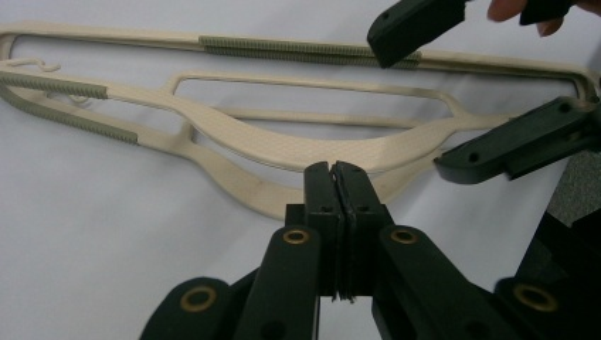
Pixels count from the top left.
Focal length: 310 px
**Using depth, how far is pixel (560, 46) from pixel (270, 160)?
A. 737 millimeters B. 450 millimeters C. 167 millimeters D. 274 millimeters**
D. 274 millimeters

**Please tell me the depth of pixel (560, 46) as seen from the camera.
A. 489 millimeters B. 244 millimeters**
B. 244 millimeters

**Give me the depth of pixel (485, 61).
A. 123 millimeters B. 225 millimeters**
B. 225 millimeters

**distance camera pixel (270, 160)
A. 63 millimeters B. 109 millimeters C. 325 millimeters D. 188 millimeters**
B. 109 millimeters

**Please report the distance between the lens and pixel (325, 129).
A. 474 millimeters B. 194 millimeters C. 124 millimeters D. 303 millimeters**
B. 194 millimeters

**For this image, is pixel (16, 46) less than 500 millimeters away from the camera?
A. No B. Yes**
B. Yes

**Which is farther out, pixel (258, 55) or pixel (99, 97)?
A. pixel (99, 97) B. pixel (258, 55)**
B. pixel (258, 55)

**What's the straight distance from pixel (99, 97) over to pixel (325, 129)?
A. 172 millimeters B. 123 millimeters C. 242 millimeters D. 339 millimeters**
B. 123 millimeters

